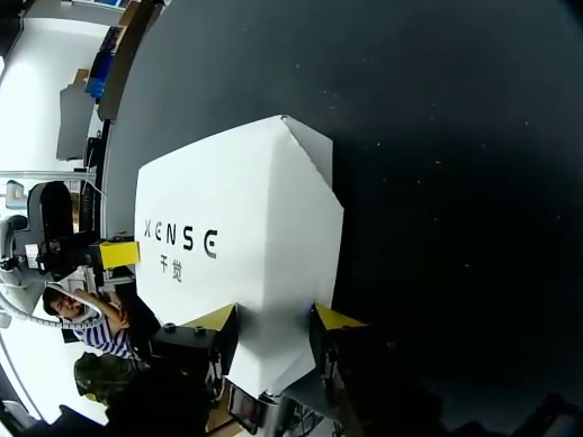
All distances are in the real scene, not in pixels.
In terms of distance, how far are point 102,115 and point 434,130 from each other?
1784 mm

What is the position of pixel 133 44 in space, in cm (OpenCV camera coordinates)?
(-124.9, -144.6, 120.2)

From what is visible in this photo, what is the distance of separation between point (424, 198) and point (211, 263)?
0.109m

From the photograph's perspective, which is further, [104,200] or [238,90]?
[104,200]

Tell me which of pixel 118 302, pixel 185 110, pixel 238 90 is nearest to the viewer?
pixel 238 90

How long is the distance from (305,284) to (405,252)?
48mm

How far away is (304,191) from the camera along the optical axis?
100mm

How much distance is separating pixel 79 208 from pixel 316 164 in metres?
1.479

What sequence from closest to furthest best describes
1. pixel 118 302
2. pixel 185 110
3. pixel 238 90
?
1. pixel 238 90
2. pixel 185 110
3. pixel 118 302

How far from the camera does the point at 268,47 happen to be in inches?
6.07

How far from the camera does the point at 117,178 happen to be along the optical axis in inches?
17.56

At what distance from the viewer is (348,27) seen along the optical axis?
0.113m

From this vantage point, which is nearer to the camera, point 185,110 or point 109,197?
point 185,110

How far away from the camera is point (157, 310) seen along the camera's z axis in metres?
0.173

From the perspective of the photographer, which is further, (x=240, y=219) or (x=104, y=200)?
(x=104, y=200)

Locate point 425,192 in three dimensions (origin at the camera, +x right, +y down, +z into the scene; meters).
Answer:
(0.060, -0.012, 0.094)

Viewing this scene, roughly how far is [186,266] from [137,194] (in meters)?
0.132

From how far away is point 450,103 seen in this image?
8.3 centimetres

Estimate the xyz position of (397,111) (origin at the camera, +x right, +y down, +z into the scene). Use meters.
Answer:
(0.053, -0.053, 0.100)

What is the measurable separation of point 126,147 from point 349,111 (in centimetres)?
48.7

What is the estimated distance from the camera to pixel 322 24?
124mm

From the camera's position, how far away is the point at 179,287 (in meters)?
0.142

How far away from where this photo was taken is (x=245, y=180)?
101 mm
